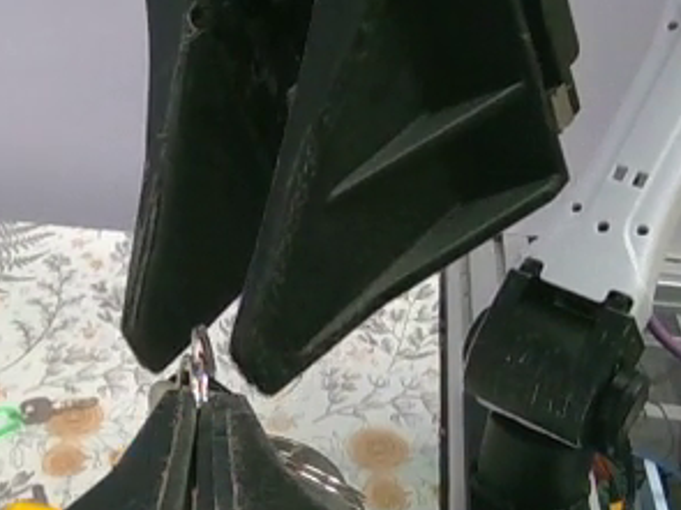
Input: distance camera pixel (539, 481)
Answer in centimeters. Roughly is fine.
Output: 51 centimeters.
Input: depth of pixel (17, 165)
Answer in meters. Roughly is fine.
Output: 0.82 meters.
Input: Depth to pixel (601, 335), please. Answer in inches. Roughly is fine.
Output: 18 inches.
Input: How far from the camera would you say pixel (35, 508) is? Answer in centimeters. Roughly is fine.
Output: 51 centimeters.
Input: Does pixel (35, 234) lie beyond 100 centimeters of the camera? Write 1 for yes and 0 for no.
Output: 0
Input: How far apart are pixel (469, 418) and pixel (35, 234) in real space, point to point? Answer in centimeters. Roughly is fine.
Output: 42 centimeters.
